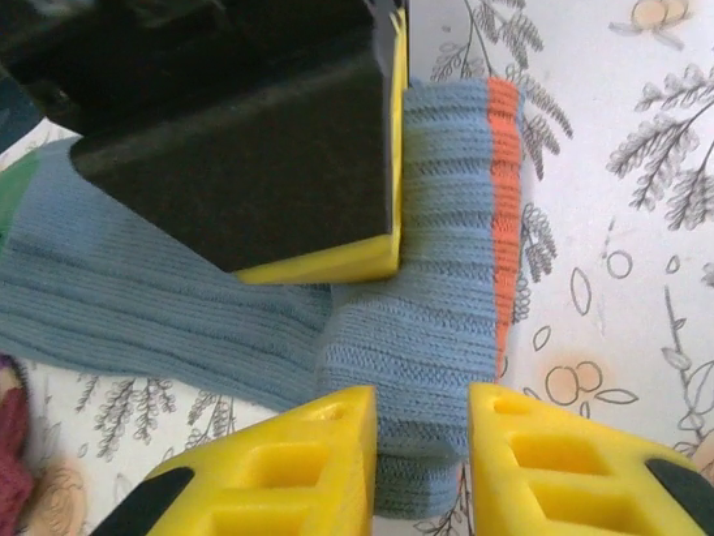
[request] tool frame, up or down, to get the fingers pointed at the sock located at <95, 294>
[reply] down
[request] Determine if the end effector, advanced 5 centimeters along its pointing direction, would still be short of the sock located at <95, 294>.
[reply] yes
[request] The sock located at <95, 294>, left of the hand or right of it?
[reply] left
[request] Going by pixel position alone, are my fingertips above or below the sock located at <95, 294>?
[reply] below
